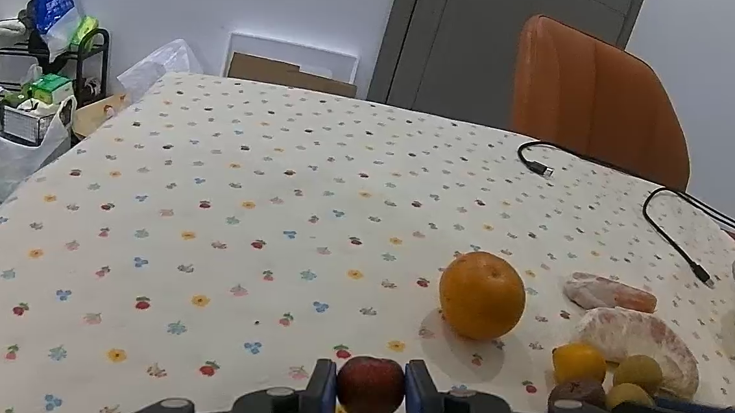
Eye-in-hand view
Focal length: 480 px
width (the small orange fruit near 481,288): 4.1 centimeters
